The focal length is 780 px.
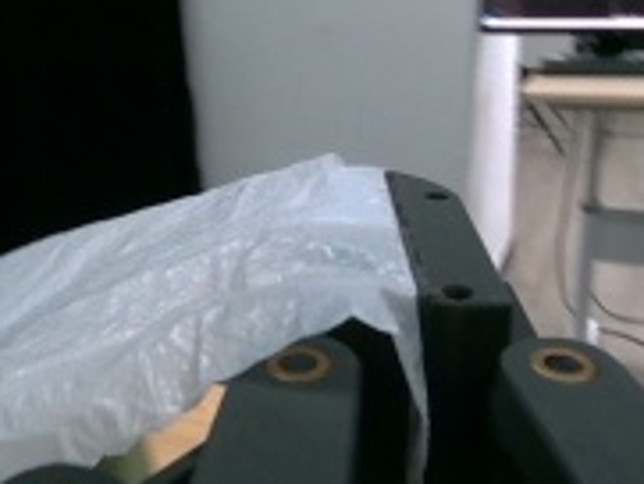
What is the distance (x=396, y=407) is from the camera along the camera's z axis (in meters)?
0.083

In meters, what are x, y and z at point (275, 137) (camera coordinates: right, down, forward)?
(-0.114, -0.260, 1.895)

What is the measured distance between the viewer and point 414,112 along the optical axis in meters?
1.794

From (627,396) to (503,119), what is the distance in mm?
2191

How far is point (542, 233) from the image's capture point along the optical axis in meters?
2.771

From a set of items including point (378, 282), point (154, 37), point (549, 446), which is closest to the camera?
point (549, 446)

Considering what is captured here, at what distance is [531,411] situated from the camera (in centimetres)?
6.5

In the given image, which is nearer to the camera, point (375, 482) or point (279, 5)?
point (375, 482)

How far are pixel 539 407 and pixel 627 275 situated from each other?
8.267ft

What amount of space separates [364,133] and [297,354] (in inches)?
70.34

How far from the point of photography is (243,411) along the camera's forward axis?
0.065 m

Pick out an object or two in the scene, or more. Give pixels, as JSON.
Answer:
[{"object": "bag", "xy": [101, 343]}]

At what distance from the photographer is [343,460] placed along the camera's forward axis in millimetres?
59

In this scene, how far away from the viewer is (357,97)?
1815 millimetres

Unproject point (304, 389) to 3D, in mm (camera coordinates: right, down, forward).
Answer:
(-2, 13, 68)

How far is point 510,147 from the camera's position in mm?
2370

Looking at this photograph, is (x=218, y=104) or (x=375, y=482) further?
(x=218, y=104)

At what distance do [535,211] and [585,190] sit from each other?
3.962 ft
